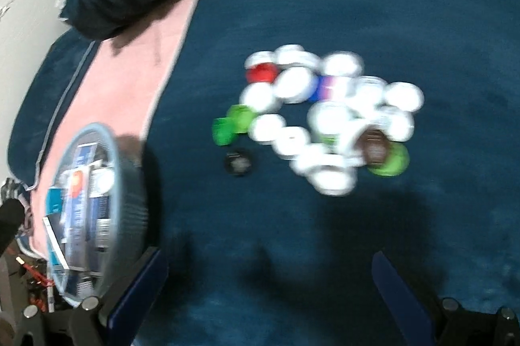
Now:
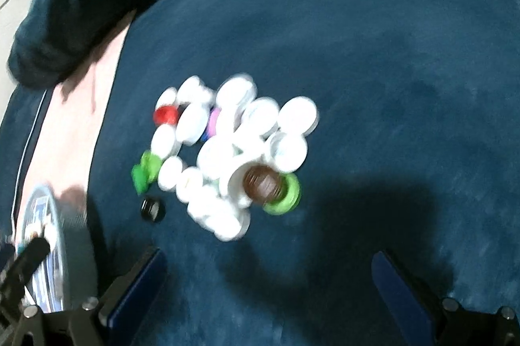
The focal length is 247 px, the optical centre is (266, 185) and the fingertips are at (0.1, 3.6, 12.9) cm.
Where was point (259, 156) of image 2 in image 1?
[375, 123]
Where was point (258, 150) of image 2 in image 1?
[373, 118]
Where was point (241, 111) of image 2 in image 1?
[352, 82]
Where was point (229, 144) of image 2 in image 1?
[344, 108]
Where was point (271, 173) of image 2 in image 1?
[384, 140]
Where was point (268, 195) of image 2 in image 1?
[381, 158]
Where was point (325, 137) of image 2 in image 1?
[424, 119]
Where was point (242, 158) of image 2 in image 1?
[360, 122]
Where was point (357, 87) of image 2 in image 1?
[447, 85]
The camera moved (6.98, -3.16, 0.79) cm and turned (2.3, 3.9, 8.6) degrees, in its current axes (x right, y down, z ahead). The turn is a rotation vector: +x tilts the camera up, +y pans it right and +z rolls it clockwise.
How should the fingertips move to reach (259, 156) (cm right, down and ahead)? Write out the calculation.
Same point in image 1: (375, 123)
Lens distortion: too large to triangulate
Depth by eye: about 17.4 cm
Right of the camera = (x - centre x) * depth / focal length = (259 - 266) * 17.4 / 247 = -0.5 cm
Down from the camera = (y - centre y) * depth / focal length = (156 - 185) * 17.4 / 247 = -2.0 cm
From the fingertips = (right, down, depth) - fingertips = (-0.5, -2.0, 17.4) - (0.1, 3.6, 12.9) = (-0.6, -5.6, 4.5) cm
Between the fingers? no
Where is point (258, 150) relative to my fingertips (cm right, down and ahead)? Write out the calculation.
Same point in image 1: (373, 118)
Lens distortion: too large to triangulate
Depth by eye: about 17.6 cm
Right of the camera = (x - centre x) * depth / focal length = (258 - 266) * 17.6 / 247 = -0.6 cm
Down from the camera = (y - centre y) * depth / focal length = (150 - 185) * 17.6 / 247 = -2.5 cm
From the fingertips = (right, down, depth) - fingertips = (-0.6, -2.5, 17.6) - (0.1, 3.6, 12.9) = (-0.7, -6.1, 4.7) cm
Between the fingers? no
